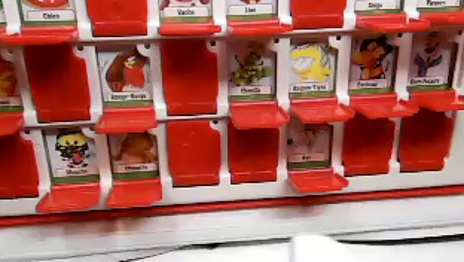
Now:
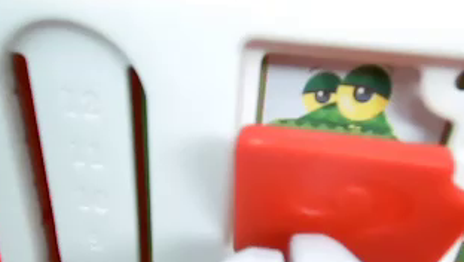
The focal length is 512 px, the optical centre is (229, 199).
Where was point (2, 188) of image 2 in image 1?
out of view
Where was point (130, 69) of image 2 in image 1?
out of view
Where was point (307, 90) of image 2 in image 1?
out of view
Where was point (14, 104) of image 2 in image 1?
out of view
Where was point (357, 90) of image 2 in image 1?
out of view
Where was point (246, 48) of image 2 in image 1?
out of view
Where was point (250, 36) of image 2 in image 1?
out of view
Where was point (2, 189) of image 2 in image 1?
out of view
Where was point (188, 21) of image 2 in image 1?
out of view
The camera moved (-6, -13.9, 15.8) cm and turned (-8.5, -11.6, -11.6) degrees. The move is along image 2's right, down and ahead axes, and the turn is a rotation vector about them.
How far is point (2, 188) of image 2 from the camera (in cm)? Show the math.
In image 1: out of view, so can't triangulate
Estimated depth ≈ 8.0 cm
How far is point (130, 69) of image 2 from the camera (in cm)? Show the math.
In image 1: out of view, so can't triangulate
Estimated depth ≈ 6.9 cm
